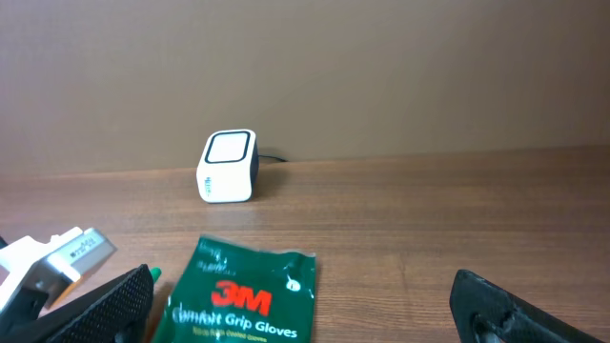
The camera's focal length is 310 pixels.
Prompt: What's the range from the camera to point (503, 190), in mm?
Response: 471 mm

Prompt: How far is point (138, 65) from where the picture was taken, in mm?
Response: 585 mm

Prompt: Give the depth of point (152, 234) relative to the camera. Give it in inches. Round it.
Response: 18 in

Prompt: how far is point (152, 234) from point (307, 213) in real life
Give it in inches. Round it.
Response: 9 in

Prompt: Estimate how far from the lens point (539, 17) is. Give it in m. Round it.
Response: 0.50 m

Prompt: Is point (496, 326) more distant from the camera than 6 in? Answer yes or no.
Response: no

